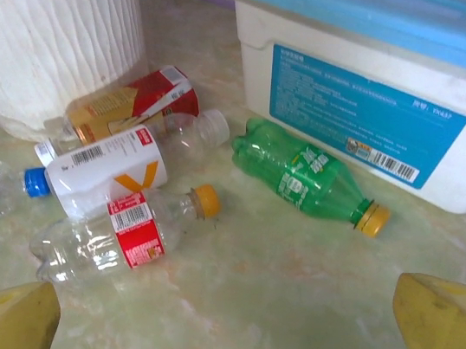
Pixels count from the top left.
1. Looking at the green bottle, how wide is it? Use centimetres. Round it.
6 centimeters
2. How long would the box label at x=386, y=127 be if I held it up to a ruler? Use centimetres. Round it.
18 centimeters
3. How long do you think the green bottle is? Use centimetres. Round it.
15 centimeters
